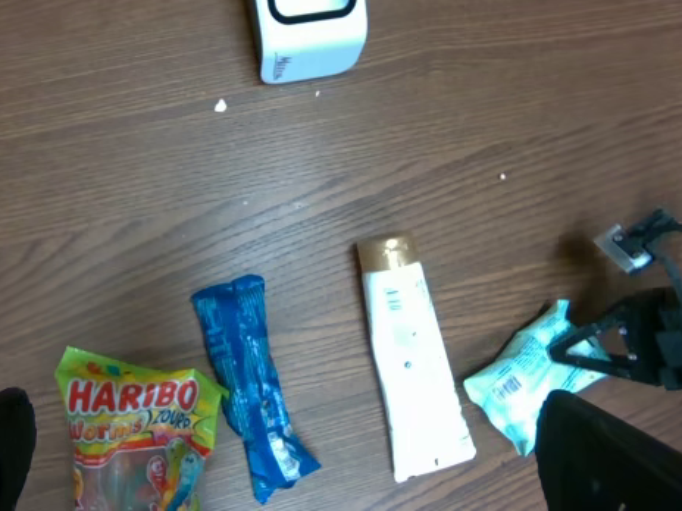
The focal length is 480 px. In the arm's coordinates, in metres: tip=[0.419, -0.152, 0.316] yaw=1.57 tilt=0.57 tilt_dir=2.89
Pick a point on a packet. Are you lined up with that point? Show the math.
Packet: at (140, 408)
Going straight down, the gripper lands at: (219, 323)
Error right in the image ≈ -0.058 m
Error up in the image ≈ -0.064 m
Image right, in the arm's axes = (cos(yaw), sin(yaw)) = (cos(1.57), sin(1.57)) = (0.001, 1.000)
Image up, in the arm's axes = (-sin(yaw), cos(yaw)) = (-1.000, 0.001)
Move = error right · image right + error up · image up = -0.058 · (0.001, 1.000) + (-0.064) · (-1.000, 0.001) = (0.064, -0.058) m
Target = tip + move = (0.419, -0.152) + (0.064, -0.058) = (0.483, -0.210) m
Distance to move = √(0.064² + (-0.058)²) = 0.086 m
Lined up (within 0.02 m)? 0.086 ≥ 0.02, so no
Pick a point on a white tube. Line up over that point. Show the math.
White tube: at (431, 439)
Going straight down, the gripper lands at: (219, 323)
Error right in the image ≈ 0.186 m
Error up in the image ≈ -0.100 m
Image right, in the arm's axes = (cos(yaw), sin(yaw)) = (cos(1.57), sin(1.57)) = (0.001, 1.000)
Image up, in the arm's axes = (-sin(yaw), cos(yaw)) = (-1.000, 0.001)
Move = error right · image right + error up · image up = 0.186 · (0.001, 1.000) + (-0.100) · (-1.000, 0.001) = (0.100, 0.186) m
Target = tip + move = (0.419, -0.152) + (0.100, 0.186) = (0.519, 0.034) m
Distance to move = √(0.100² + 0.186²) = 0.211 m
Lined up before the move (within 0.02 m)? 0.211 ≥ 0.02, so no
